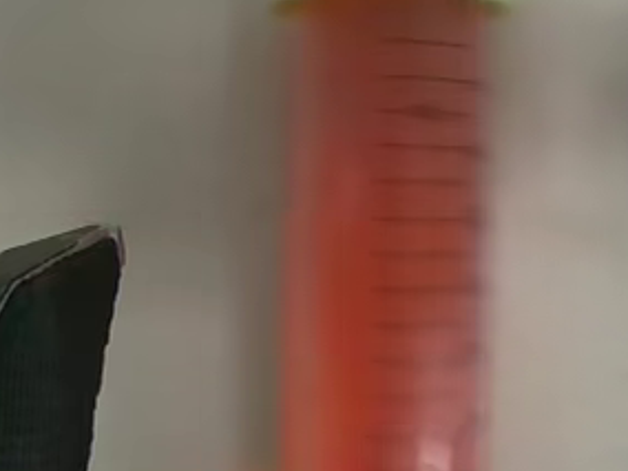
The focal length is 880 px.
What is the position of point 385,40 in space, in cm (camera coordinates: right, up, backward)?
(1.0, 2.7, -11.8)

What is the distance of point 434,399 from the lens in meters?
0.125

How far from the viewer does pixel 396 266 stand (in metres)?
0.122

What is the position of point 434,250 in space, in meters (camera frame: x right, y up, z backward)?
(0.017, -0.002, -0.122)

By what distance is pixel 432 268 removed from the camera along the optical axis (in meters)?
0.123

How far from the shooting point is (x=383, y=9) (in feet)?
0.385

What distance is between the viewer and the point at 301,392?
130 millimetres

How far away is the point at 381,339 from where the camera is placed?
12.3 centimetres

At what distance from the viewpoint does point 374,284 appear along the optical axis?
12.3 centimetres

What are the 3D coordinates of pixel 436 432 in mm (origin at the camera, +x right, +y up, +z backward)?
(17, -28, -125)

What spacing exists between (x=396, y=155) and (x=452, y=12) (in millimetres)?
21

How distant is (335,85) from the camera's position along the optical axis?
4.79 inches

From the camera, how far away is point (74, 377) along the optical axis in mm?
86

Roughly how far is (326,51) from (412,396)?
5.0cm
